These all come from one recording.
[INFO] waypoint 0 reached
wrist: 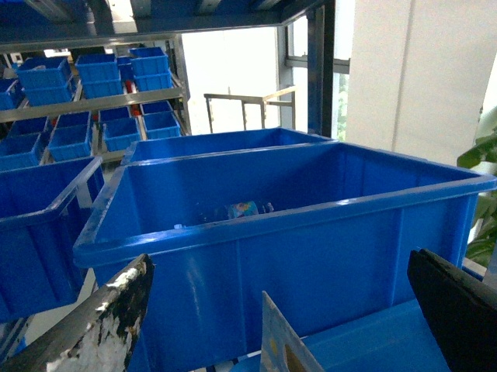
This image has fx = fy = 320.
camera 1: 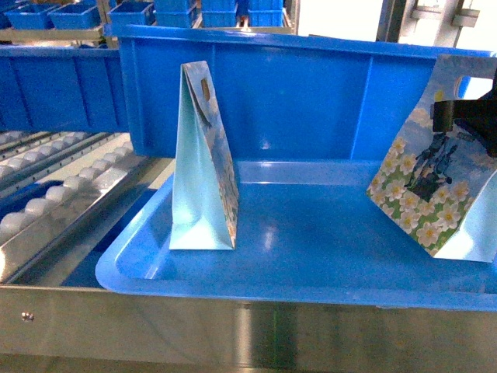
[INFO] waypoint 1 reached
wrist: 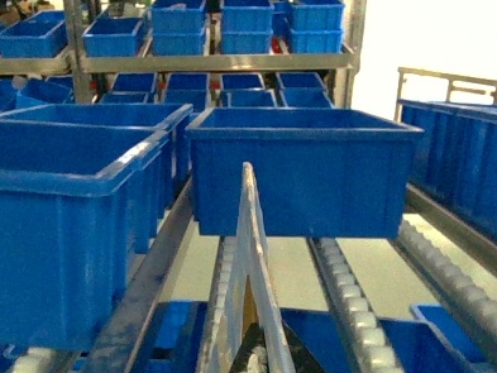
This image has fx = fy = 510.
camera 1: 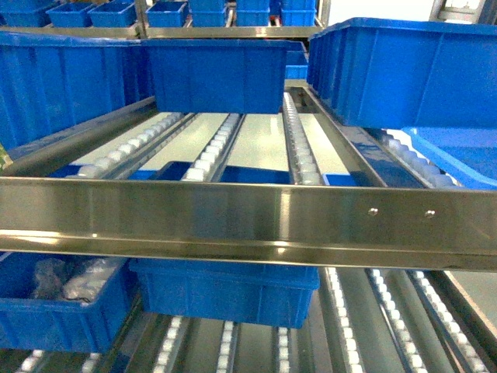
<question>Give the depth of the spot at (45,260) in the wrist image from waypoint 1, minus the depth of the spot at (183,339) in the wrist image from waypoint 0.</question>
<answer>114 mm</answer>
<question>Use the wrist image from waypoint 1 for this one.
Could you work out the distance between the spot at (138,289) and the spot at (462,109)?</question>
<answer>approximately 639 mm</answer>
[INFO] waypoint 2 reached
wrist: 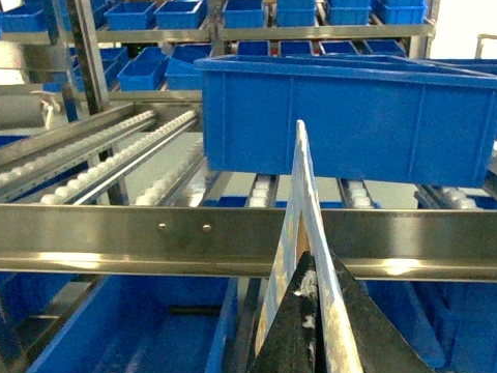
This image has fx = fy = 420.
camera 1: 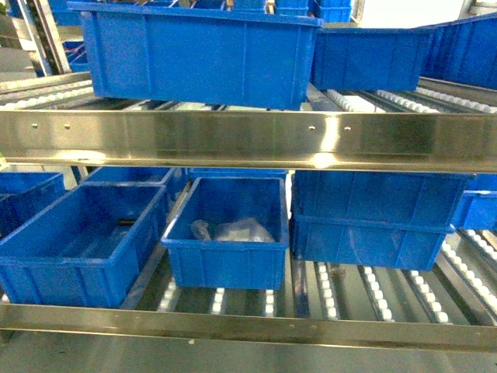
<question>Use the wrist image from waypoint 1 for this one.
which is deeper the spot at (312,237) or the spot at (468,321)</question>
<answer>the spot at (312,237)</answer>
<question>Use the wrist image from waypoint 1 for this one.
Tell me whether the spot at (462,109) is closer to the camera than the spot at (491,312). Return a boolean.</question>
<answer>false</answer>
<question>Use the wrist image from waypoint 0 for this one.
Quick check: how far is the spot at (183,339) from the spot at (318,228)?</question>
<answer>approximately 178 mm</answer>
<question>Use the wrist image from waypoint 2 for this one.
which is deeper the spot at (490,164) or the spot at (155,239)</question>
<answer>the spot at (490,164)</answer>
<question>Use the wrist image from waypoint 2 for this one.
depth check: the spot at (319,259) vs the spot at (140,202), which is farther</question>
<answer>the spot at (140,202)</answer>
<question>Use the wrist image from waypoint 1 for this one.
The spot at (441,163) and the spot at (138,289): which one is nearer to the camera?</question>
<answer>the spot at (138,289)</answer>
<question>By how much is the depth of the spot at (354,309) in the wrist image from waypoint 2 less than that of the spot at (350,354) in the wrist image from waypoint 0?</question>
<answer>283 mm</answer>
